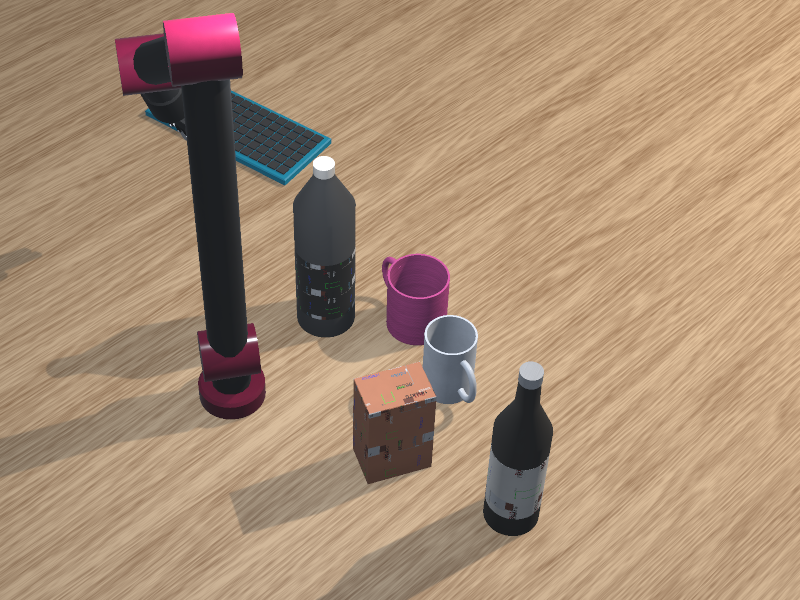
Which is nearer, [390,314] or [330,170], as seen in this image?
[330,170]

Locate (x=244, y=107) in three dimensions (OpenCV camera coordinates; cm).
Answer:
(-26.8, -33.1, 252.6)

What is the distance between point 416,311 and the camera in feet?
7.01

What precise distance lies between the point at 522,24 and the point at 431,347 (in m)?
0.92

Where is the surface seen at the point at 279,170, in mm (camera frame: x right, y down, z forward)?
(-199, -213, 2418)

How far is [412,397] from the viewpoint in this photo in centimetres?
192.4

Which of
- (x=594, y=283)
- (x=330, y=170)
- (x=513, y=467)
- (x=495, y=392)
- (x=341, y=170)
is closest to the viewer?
(x=513, y=467)

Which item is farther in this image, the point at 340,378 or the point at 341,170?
the point at 341,170

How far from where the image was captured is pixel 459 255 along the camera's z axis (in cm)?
232.1

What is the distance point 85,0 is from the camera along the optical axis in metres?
2.74

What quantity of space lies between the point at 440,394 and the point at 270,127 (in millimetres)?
640

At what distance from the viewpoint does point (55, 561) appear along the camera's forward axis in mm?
1923

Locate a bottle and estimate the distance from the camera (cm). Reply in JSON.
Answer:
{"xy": [325, 252], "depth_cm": 206.3}

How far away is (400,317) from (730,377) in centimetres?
49.5

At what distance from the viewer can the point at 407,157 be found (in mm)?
2474

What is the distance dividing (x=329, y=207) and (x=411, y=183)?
434mm

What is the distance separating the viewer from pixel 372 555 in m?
1.94

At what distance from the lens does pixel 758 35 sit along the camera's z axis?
107.42 inches
